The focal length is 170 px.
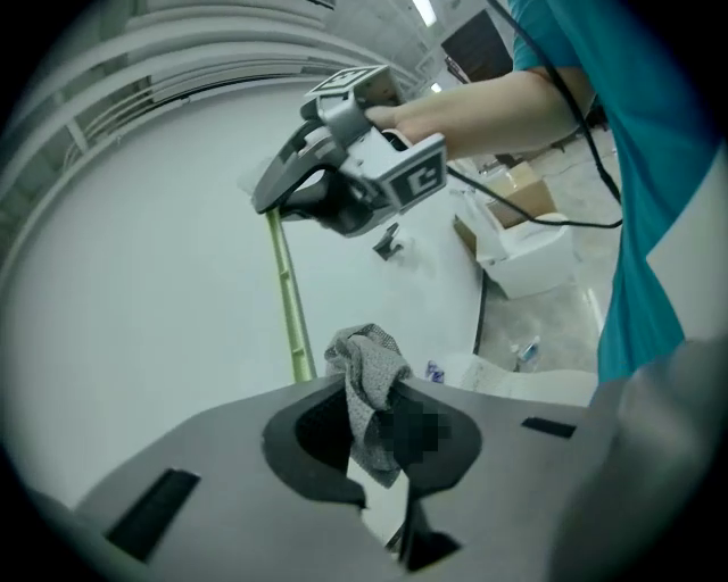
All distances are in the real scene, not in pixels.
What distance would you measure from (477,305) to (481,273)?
1.269ft

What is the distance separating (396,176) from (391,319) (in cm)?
71.8

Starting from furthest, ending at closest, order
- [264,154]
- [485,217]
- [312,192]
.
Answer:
[485,217] → [264,154] → [312,192]

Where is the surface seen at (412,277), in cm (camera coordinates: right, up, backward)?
(25.8, 5.5, -91.0)

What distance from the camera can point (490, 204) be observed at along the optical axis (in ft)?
3.35

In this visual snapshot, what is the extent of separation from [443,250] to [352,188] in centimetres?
115.2

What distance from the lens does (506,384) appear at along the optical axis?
53.8cm

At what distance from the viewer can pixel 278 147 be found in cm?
69.0

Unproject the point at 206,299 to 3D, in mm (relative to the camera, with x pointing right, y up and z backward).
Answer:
(-503, -37, -431)

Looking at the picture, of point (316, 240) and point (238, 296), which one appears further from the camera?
point (316, 240)

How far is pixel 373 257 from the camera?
81.4 centimetres

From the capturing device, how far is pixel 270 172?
13.1 centimetres

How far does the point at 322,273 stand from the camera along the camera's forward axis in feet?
2.19

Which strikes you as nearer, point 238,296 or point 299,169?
point 299,169

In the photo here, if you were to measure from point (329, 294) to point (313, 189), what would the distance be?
512 mm

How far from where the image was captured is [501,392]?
53.0 cm

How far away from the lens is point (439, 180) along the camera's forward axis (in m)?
0.11
